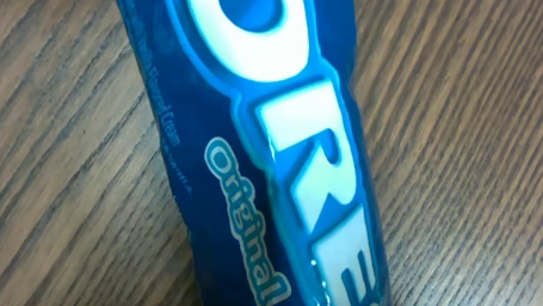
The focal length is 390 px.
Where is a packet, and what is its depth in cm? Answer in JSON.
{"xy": [246, 56], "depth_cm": 6.4}
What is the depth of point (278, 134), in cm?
6.4
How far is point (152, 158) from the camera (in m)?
0.103
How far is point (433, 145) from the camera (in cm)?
10.7
